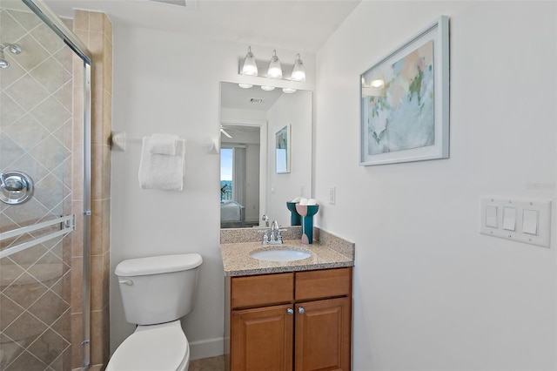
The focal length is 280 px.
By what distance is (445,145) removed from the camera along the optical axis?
39.1 inches

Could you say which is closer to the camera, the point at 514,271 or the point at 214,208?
the point at 514,271

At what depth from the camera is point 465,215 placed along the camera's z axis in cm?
94

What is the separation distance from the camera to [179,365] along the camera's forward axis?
1280mm

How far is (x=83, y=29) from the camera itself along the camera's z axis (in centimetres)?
167

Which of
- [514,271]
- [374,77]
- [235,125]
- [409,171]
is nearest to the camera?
[514,271]

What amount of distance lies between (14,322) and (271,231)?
4.73 feet

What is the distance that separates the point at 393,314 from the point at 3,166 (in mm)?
1871

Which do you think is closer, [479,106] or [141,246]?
[479,106]

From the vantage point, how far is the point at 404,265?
122cm

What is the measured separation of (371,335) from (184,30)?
2.21 m

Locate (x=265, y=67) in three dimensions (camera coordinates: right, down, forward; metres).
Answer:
(-0.10, -0.89, 2.08)

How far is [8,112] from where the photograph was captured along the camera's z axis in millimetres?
1217

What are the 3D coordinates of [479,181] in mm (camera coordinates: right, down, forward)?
(645, -13, 886)

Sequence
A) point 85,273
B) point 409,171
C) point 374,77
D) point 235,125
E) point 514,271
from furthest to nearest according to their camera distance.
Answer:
point 235,125 → point 85,273 → point 374,77 → point 409,171 → point 514,271

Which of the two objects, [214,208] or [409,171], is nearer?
[409,171]

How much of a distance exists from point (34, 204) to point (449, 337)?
6.33 ft

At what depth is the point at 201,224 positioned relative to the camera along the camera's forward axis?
1.98 metres

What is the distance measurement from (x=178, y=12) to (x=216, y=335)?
219 cm

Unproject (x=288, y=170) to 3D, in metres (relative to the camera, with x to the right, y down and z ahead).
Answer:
(0.08, -0.12, 2.17)

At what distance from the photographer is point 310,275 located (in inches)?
60.4

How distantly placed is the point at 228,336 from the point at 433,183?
1315 mm

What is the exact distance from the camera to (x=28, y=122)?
52.3 inches
